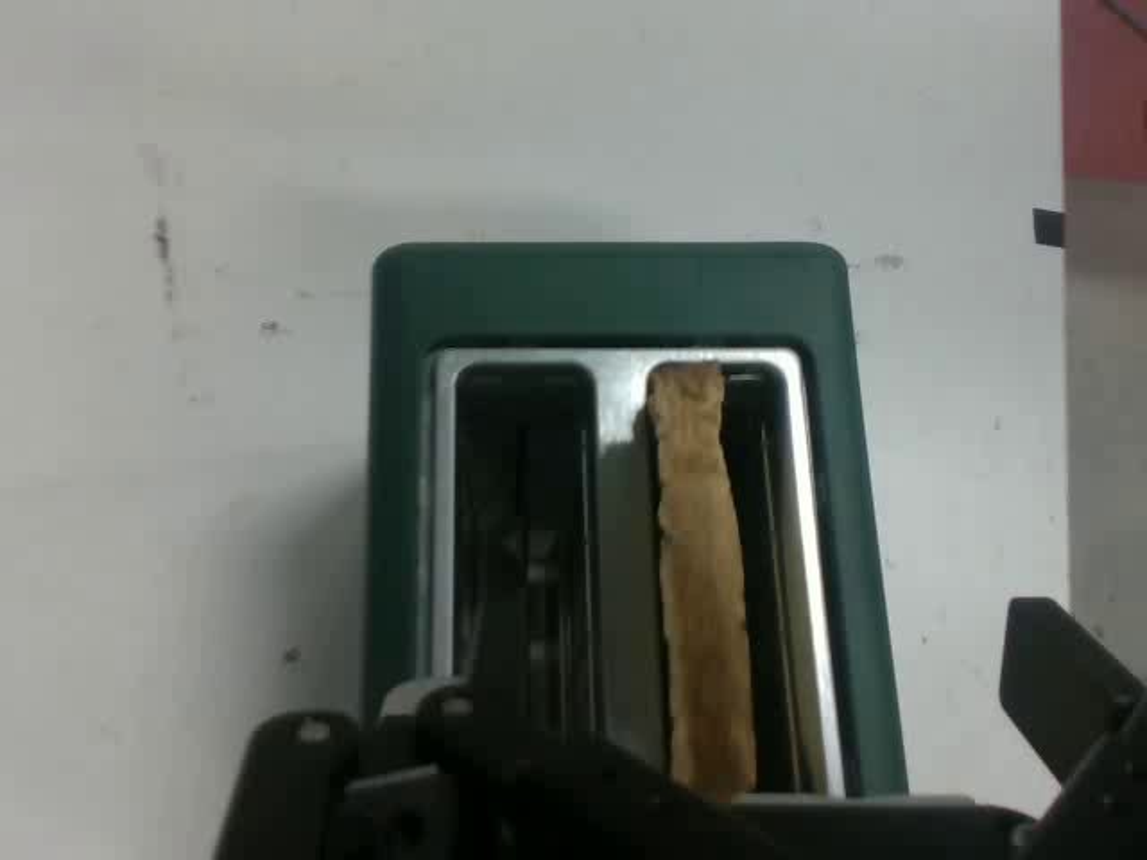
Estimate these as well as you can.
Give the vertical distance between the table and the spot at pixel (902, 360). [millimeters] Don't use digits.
zero millimetres
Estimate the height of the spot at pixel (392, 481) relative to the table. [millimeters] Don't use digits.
one hundred fifty-six millimetres
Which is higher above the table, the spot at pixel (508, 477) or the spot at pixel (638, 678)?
the spot at pixel (638, 678)
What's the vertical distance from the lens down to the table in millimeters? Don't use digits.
four hundred eleven millimetres
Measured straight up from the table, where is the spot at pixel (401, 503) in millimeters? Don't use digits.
one hundred fifty-six millimetres
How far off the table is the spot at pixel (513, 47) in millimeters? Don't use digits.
zero millimetres
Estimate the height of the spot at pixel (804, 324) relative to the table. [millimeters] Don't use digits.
one hundred sixty-two millimetres
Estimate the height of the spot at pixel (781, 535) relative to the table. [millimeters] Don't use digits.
one hundred fifty-one millimetres
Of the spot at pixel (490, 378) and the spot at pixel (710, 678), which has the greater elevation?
the spot at pixel (710, 678)
